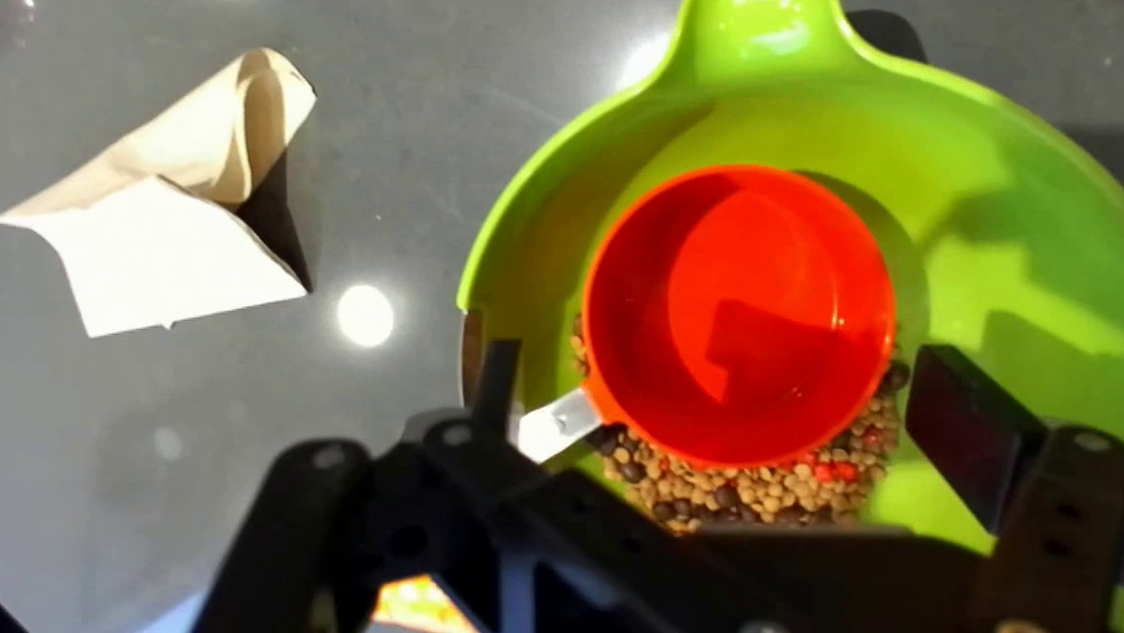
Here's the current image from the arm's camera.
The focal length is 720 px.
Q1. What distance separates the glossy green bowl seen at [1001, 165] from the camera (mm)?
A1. Roughly 192mm.

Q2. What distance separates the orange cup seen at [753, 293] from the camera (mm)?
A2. Roughly 258mm.

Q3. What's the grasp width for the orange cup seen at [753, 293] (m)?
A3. My estimate is 0.093m.

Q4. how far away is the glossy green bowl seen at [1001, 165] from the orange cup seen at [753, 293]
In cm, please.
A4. Close to 9.0cm.

